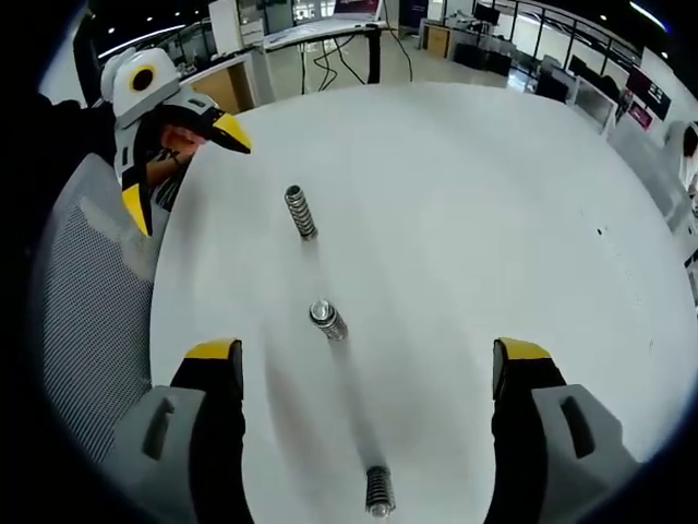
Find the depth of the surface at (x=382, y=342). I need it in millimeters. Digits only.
163

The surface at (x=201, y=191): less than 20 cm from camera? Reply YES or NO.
NO

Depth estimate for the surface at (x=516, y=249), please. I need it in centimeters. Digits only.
20.7

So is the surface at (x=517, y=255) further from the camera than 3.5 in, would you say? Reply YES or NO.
YES

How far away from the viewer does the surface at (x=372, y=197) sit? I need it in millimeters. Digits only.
251

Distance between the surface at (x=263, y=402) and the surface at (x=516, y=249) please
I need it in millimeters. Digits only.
275

